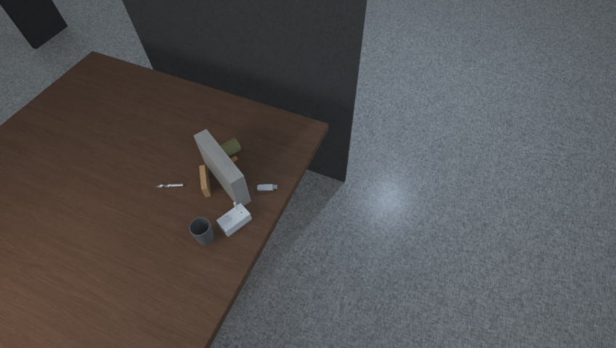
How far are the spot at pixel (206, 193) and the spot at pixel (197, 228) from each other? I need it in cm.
11.1 centimeters

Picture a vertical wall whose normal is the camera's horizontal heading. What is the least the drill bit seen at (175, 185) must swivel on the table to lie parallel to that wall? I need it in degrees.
3 degrees

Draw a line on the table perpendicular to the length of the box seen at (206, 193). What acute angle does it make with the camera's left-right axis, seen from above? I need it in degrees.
13 degrees

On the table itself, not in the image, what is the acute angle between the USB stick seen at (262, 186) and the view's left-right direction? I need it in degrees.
3 degrees

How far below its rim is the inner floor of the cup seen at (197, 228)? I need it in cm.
6.2 centimeters

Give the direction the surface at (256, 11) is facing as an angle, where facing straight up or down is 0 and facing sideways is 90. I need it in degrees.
90 degrees

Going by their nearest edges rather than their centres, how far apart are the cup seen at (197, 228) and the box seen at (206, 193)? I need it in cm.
9.9 centimeters

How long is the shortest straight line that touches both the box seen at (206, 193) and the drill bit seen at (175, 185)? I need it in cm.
5.3 centimeters

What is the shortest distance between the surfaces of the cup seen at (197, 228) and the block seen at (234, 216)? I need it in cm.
2.0 centimeters

